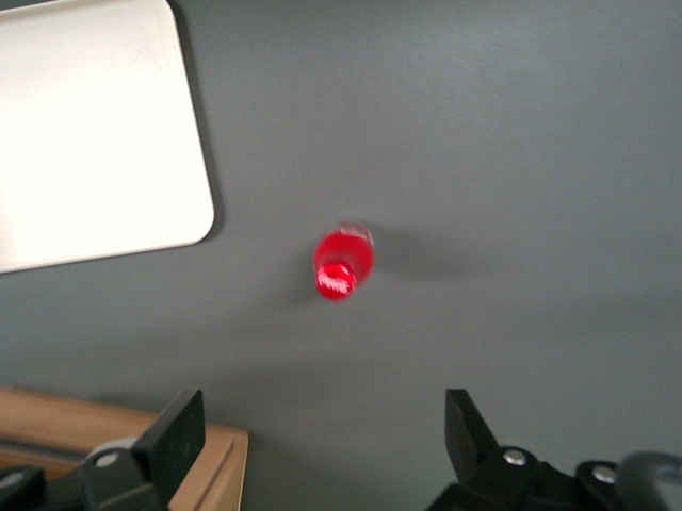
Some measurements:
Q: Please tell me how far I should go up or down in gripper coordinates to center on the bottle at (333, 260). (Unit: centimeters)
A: It's 3.2 cm up.
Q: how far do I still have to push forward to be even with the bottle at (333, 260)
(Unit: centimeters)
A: That'd be 14.8 cm.
